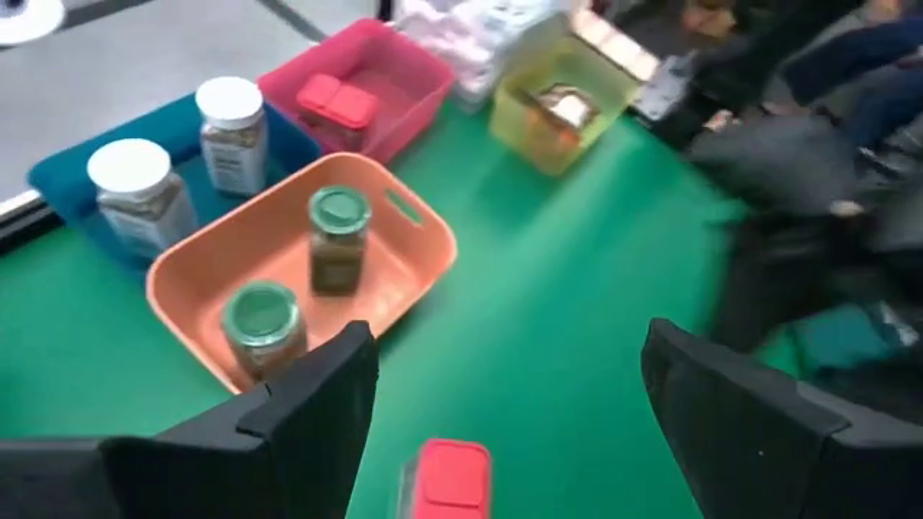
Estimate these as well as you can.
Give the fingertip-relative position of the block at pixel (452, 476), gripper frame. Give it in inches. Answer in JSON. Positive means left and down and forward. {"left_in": 0.8, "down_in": 7.0, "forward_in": 5.6}
